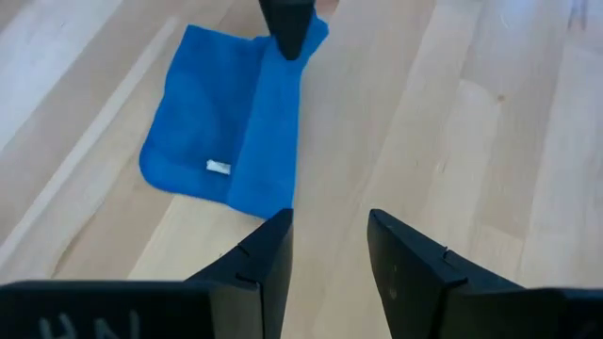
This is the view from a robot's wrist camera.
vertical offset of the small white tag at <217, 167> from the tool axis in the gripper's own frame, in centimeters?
down 2.4
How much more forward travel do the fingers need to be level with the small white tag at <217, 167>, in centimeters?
13.5
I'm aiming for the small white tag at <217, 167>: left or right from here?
left
